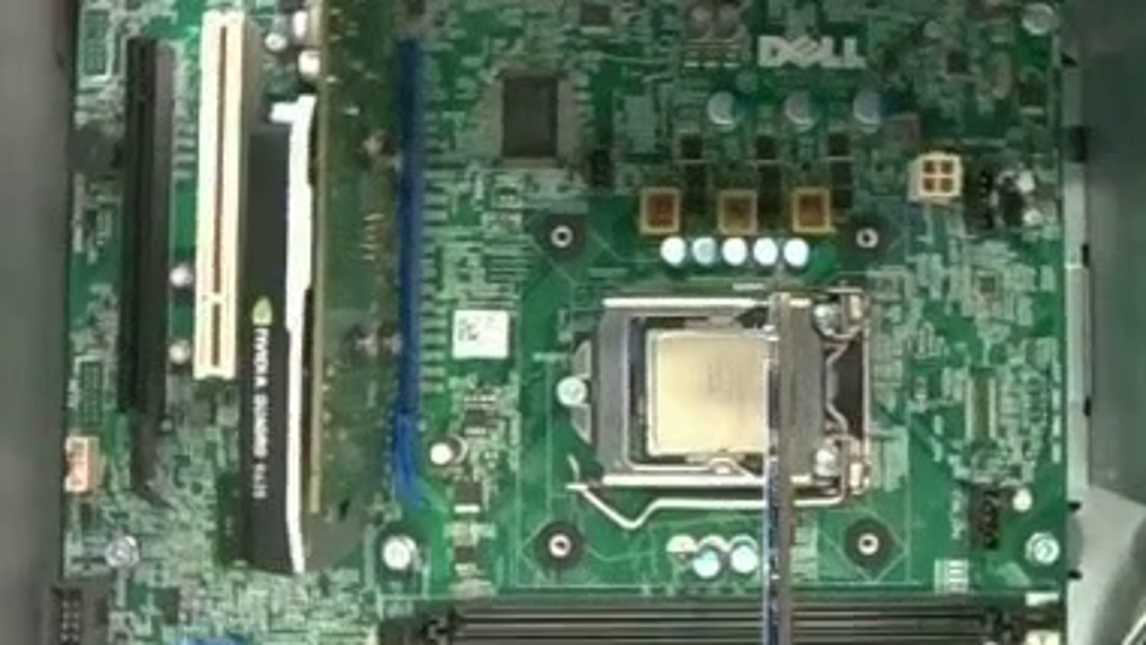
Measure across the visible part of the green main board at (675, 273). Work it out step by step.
Actual size ≈ 24.2 cm
Opposite edges: (71, 284), (1060, 267)
Size in the image = √((1060 − 71)² + (284 − 267)²) = 989 px
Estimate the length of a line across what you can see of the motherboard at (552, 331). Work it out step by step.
Actual size ≈ 24.3 cm
Opposite edges: (67, 331), (1063, 331)
Size in the image = 1063 − 67 = 996 px
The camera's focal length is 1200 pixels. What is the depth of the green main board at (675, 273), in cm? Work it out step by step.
Distance from the camera = focal length × actual size ÷ size in the image = 1200 × 24.2 ÷ 989 = 29.4 cm
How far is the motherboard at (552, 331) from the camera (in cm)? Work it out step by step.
Distance from the camera = focal length × actual size ÷ size in the image = 1200 × 24.3 ÷ 996 = 29.3 cm
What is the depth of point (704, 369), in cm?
28.8
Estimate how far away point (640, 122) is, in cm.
29.6
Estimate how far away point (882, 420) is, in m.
0.295
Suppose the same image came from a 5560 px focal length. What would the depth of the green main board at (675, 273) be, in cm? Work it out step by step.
Distance from the camera = focal length × actual size ÷ size in the image = 5560 × 24.2 ÷ 989 = 136.0 cm
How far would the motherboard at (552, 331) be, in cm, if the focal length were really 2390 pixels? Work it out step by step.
Distance from the camera = focal length × actual size ÷ size in the image = 2390 × 24.3 ÷ 996 = 58.3 cm
